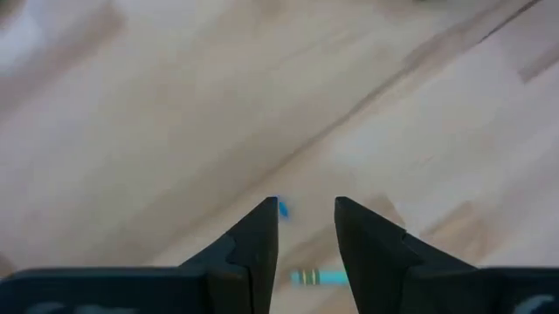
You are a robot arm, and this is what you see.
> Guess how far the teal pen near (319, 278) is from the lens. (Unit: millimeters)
Maybe 214 mm.
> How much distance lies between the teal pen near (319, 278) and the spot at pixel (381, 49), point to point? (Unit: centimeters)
I get 17.9 cm.
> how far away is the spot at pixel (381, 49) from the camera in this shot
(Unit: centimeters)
That's 21.1 cm.
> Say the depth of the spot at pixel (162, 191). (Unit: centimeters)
Roughly 20.4 cm from the viewpoint.
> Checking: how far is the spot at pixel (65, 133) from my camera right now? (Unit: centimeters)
That's 19.8 cm.
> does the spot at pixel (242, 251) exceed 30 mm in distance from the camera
Yes.
